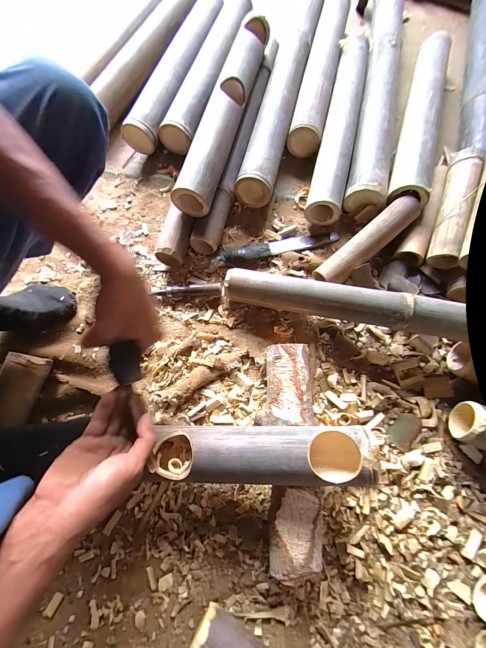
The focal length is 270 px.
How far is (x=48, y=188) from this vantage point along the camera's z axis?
0.237m

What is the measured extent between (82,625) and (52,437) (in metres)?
0.290

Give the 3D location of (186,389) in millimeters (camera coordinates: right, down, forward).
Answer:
(-100, 116, 468)

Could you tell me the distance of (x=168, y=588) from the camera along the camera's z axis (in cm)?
39.8

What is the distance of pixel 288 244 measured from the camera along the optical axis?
57.3 centimetres

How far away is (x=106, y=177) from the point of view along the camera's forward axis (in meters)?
0.628

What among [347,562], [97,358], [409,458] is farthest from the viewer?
[97,358]

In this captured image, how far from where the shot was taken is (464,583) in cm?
38.7

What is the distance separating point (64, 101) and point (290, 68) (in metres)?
0.556

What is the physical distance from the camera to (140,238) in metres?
0.591

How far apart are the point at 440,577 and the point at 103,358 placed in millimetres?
649

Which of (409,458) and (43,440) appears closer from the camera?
(43,440)

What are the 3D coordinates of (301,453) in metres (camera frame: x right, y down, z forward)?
(0.076, 0.168, 0.343)

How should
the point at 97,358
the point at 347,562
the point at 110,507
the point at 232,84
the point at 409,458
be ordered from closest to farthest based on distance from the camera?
the point at 110,507
the point at 347,562
the point at 409,458
the point at 97,358
the point at 232,84

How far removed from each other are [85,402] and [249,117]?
2.282 ft

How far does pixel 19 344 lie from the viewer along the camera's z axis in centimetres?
51.2

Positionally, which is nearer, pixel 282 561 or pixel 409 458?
pixel 282 561

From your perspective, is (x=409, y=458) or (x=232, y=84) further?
(x=232, y=84)

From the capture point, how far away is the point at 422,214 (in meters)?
0.525

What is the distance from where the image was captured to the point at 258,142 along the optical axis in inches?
22.26

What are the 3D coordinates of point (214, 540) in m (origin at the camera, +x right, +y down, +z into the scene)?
(-0.045, 0.339, 0.414)

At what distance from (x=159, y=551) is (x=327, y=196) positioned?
68.2cm

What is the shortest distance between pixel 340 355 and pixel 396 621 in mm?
383
